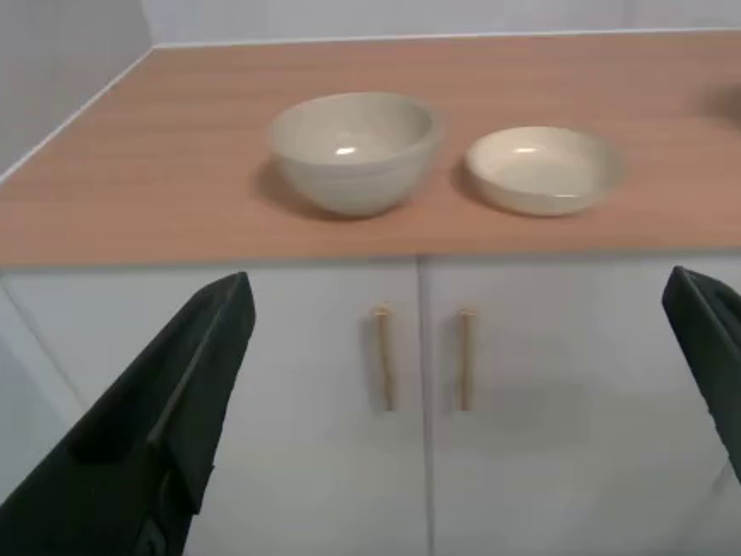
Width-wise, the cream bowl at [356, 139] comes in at thirteen centimetres.
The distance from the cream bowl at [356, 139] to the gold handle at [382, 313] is seventeen centimetres.
